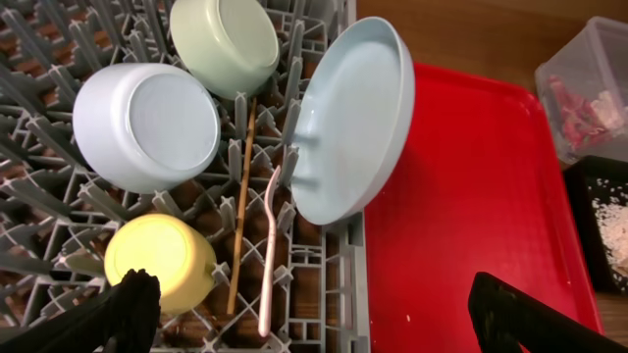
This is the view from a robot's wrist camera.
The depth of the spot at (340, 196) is 288 mm.
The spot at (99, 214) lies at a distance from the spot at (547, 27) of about 774 mm.
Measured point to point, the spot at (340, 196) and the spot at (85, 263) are 206 mm apart.
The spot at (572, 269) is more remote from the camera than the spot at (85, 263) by 163 mm.
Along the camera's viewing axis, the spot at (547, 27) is 593 mm out.
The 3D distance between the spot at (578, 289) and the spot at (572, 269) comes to 24 mm.
